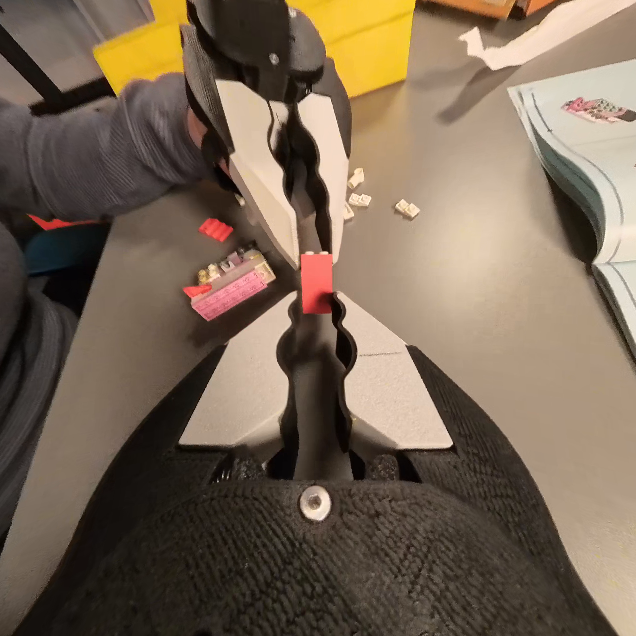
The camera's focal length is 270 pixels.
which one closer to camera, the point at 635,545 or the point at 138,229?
The point at 635,545.

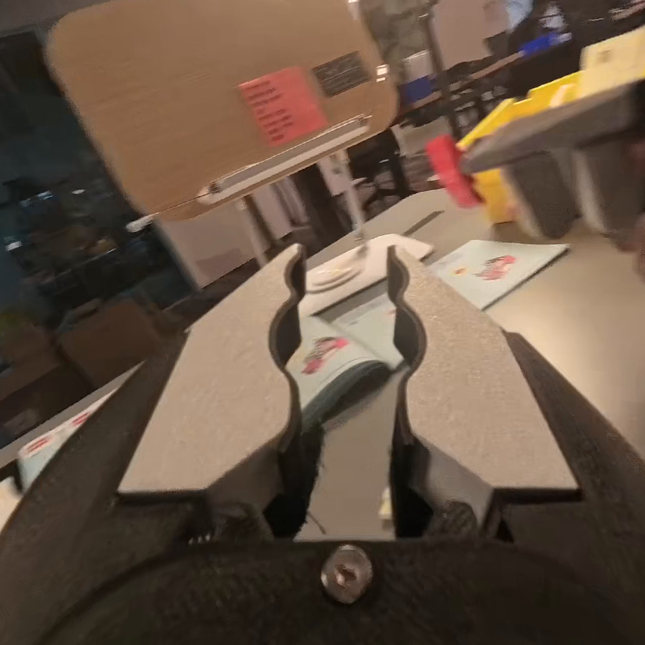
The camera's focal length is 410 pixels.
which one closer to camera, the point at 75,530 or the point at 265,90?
The point at 75,530.

